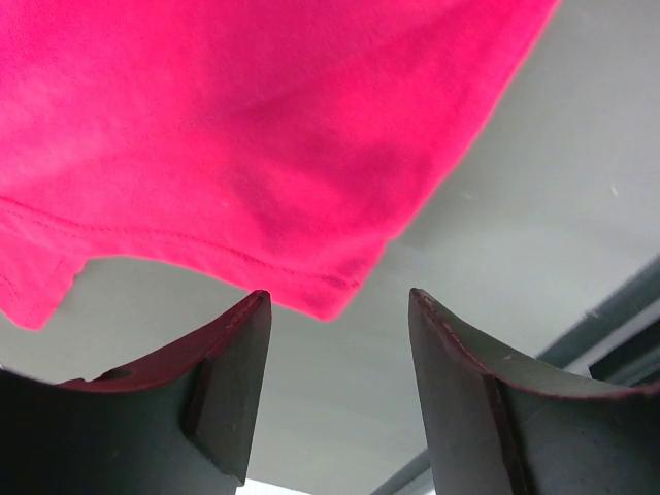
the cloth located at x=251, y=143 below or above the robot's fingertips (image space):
above
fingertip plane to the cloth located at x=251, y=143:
3.5 centimeters
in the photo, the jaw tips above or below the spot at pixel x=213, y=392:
above
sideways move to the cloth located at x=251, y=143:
left: 3.0 centimeters
